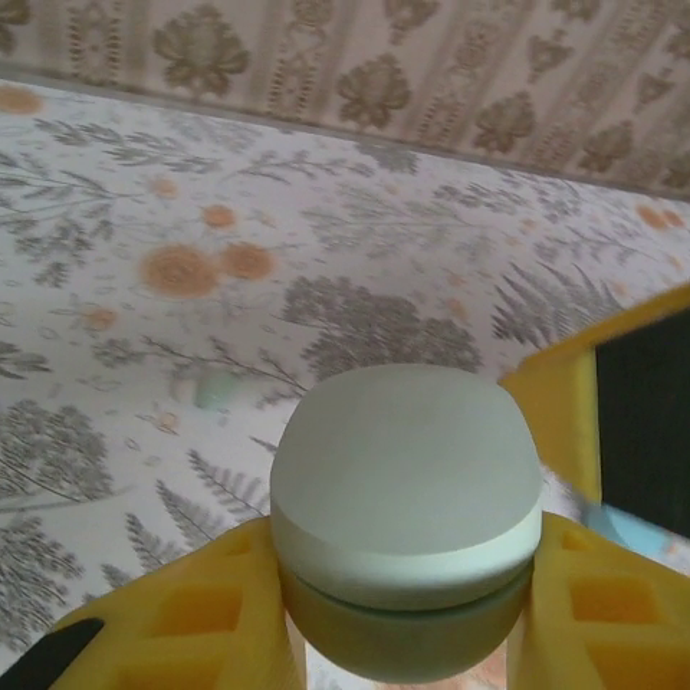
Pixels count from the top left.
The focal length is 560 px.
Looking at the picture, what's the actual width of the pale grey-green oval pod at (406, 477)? 3.6 cm.
